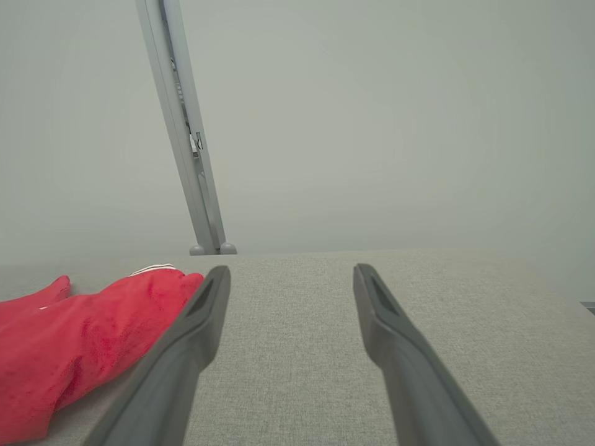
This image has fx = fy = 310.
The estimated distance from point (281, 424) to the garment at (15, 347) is 0.19 m.
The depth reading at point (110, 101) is 0.59 m.
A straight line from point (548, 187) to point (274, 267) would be 0.58 m long.
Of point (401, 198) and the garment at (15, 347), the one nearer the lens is the garment at (15, 347).
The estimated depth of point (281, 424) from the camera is 0.21 m.
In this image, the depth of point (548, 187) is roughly 0.61 m.
